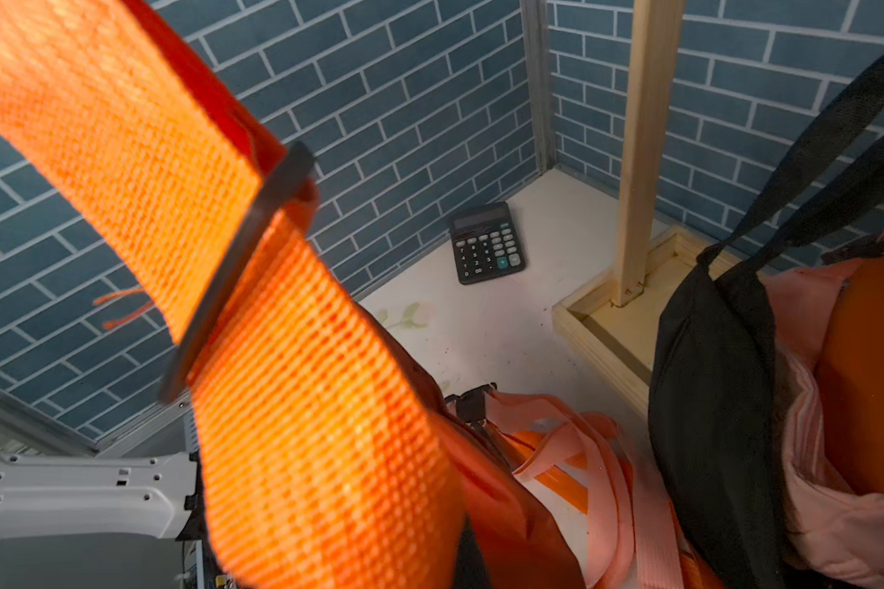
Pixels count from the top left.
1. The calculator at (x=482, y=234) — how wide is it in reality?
11.8 cm
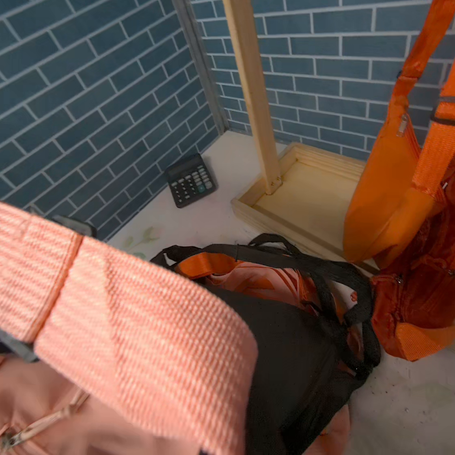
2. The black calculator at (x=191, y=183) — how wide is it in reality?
11.6 cm
